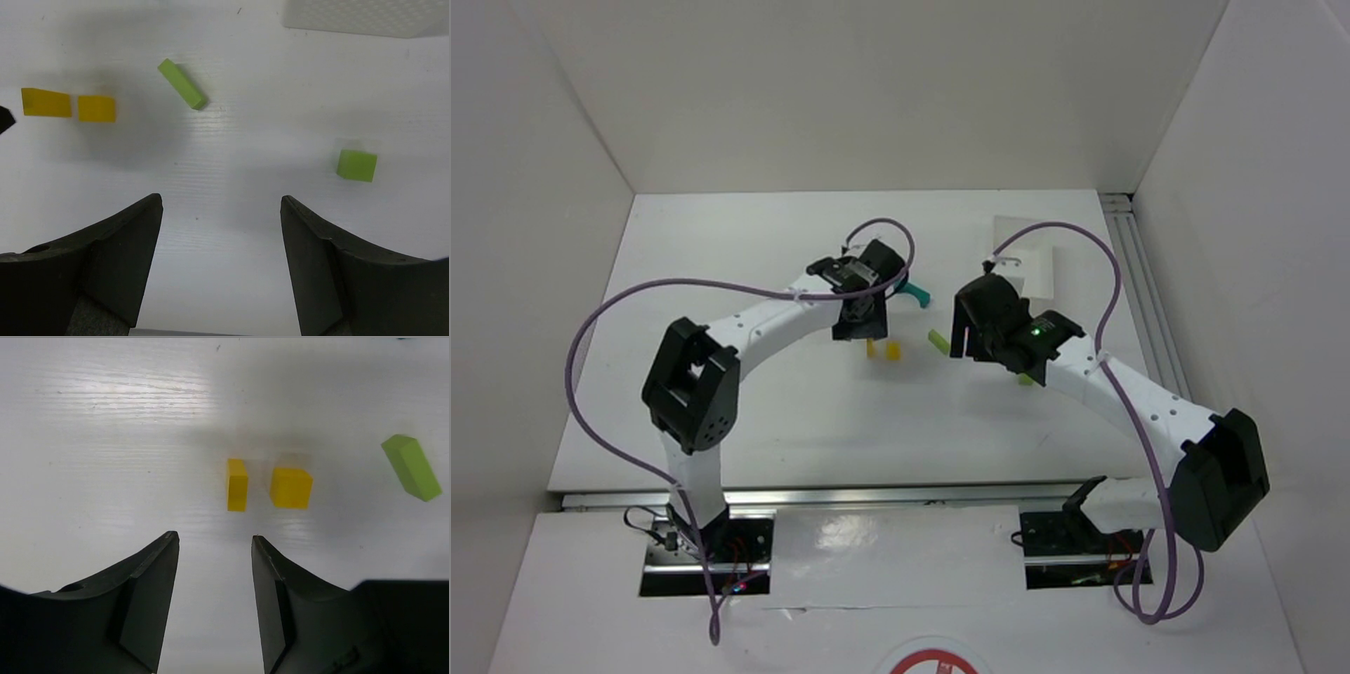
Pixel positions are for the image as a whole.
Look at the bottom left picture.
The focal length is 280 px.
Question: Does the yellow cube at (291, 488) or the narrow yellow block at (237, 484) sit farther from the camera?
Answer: The yellow cube.

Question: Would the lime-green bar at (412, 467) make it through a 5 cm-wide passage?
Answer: Yes.

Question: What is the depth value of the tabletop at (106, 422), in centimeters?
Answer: About 20.7 cm.

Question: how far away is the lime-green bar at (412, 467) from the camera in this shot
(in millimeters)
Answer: About 196 mm.

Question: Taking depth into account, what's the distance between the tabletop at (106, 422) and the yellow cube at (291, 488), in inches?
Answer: About 5.8 in.

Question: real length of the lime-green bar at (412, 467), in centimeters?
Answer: About 5.5 cm.

